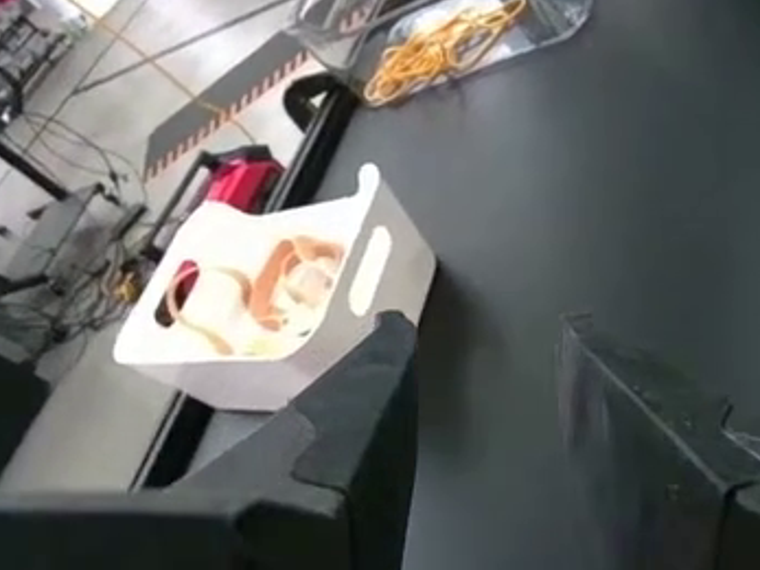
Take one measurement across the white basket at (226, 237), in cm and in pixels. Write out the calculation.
Actual span: about 19.7 cm
Edges: (140, 369), (400, 207)
Span in pixels = sqrt((400 - 140)^2 + (369 - 207)^2) = 306 px
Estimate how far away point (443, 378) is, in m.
0.410
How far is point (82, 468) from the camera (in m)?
2.156
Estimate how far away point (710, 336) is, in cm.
33.3
